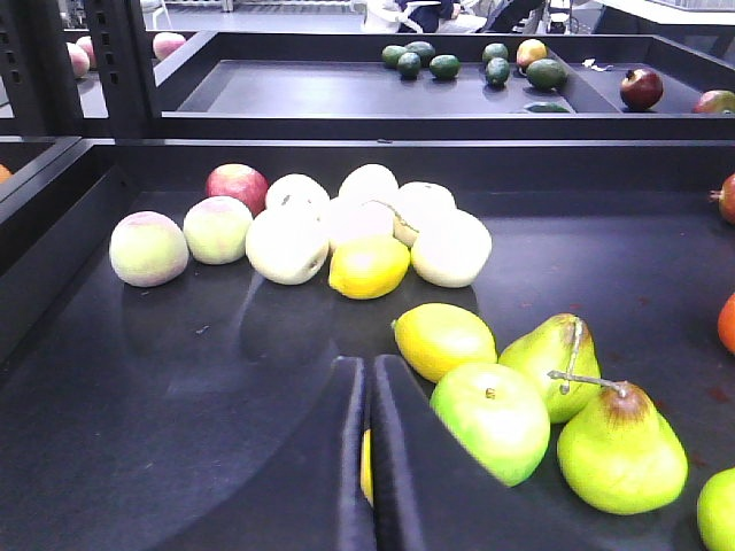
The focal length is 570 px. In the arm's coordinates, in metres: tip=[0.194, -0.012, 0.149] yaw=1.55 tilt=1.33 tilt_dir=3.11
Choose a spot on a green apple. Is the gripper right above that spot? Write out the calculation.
Green apple: pixel (716, 504)
Going straight down, the gripper lands: below the image
Gap right in the image ≈ 0.225 m
Gap up in the image ≈ 0.113 m
Image right, in the arm's axes = (cos(yaw), sin(yaw)) = (cos(1.55), sin(1.55)) = (0.021, 1.000)
Image up, in the arm's axes = (-sin(yaw), cos(yaw)) = (-1.000, 0.021)
Move = gap right * image right + gap up * image up = 0.225 * (0.021, 1.000) + 0.113 * (-1.000, 0.021) = (-0.108, 0.227) m
Target = tip + move = (0.194, -0.012) + (-0.108, 0.227) = (0.086, 0.215) m
Distance to move = sqrt((-0.108)^2 + 0.227^2) = 0.251 m
Lined up (within 0.02 m)? 0.251 >= 0.02, so no
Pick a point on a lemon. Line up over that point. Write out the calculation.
Lemon: pixel (440, 335)
Going straight down, the gripper lands: below the image
Gap right in the image ≈ 0.078 m
Gap up in the image ≈ 0.256 m
Image right, in the arm's axes = (cos(yaw), sin(yaw)) = (cos(1.55), sin(1.55)) = (0.021, 1.000)
Image up, in the arm's axes = (-sin(yaw), cos(yaw)) = (-1.000, 0.021)
Move = gap right * image right + gap up * image up = 0.078 * (0.021, 1.000) + 0.256 * (-1.000, 0.021) = (-0.254, 0.083) m
Target = tip + move = (0.194, -0.012) + (-0.254, 0.083) = (-0.060, 0.071) m
Distance to move = sqrt((-0.254)^2 + 0.083^2) = 0.267 m
Lined up before moving (within 0.02 m)? 0.267 >= 0.02, so no
